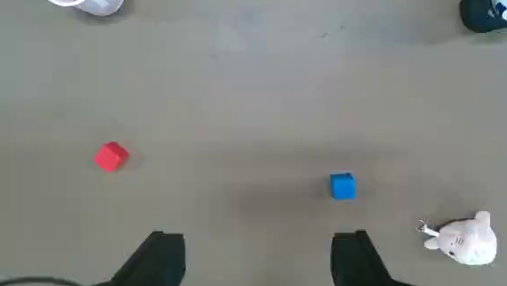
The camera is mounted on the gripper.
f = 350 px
width of the red block at pixel (111, 156) in scene (centimeters) ... 4.3
the blue block at pixel (342, 183) width, estimated (centimeters) ... 4.0
distance from camera to the blue block at pixel (342, 183) (centimeters) ... 57.6
the red block at pixel (111, 156) depth estimate (centimeters) ... 56.7
